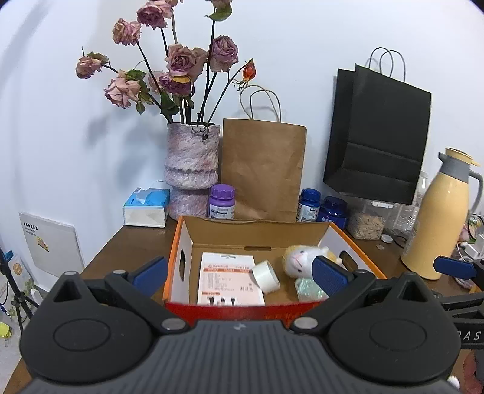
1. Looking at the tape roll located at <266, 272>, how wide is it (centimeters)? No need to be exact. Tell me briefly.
The tape roll located at <266, 272> measures 3 cm across.
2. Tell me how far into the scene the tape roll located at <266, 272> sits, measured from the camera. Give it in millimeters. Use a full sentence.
The z-distance from the camera to the tape roll located at <266, 272> is 329 mm.
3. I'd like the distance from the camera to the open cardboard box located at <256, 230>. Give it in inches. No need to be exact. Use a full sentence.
In camera coordinates, the open cardboard box located at <256, 230> has a depth of 18 in.
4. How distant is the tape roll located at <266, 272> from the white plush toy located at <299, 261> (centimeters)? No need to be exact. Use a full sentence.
distance from the white plush toy located at <299, 261> to the tape roll located at <266, 272> is roughly 5 cm
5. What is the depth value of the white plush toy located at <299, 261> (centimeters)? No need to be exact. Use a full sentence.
The z-distance from the camera to the white plush toy located at <299, 261> is 31 cm.
